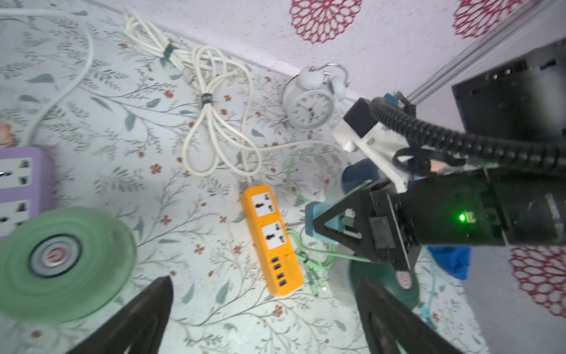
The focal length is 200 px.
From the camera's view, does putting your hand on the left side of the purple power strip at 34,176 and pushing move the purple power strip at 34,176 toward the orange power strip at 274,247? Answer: yes
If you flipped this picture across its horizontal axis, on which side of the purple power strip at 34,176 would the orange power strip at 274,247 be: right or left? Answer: right
